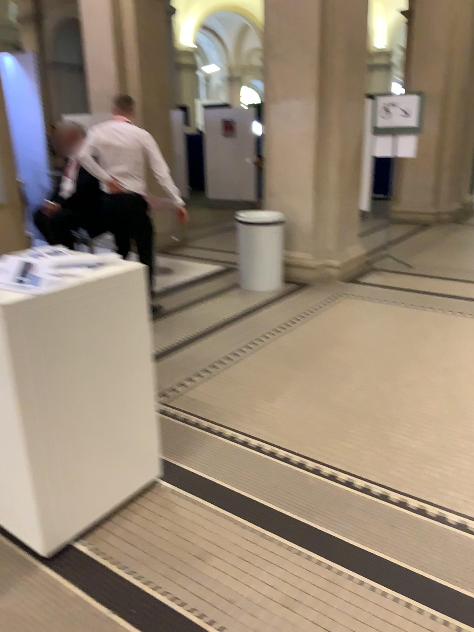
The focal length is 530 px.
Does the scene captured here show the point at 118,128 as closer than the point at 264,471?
No

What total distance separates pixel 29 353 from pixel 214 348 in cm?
215

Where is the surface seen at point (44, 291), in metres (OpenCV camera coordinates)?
(-0.62, -0.07, 1.70)

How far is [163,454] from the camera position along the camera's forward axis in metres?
2.57

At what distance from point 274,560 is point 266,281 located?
3.22 metres

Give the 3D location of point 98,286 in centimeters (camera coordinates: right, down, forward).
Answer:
(-50, -10, 188)

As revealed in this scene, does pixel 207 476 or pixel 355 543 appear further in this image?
pixel 207 476

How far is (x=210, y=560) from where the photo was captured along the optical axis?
1.91 m

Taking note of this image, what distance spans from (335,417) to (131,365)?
1258 millimetres

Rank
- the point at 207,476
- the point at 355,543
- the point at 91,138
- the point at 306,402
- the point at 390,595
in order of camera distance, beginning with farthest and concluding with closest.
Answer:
the point at 91,138
the point at 306,402
the point at 207,476
the point at 355,543
the point at 390,595

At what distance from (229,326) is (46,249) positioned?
225 centimetres

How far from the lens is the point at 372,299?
16.0ft

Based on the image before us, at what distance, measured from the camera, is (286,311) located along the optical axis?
178 inches

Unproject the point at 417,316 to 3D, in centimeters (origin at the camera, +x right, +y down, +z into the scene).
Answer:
(149, 2, 439)

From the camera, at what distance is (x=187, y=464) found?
2482 millimetres

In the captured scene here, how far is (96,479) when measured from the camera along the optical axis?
206 centimetres

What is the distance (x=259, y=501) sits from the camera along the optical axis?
2.21 meters

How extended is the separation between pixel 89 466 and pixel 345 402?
5.06ft

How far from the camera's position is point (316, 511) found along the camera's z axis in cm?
215

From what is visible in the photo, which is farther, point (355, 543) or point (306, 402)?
point (306, 402)

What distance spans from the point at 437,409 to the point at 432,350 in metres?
0.87

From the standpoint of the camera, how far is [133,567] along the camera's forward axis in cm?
188

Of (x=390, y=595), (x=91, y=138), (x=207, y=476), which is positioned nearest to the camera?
(x=390, y=595)
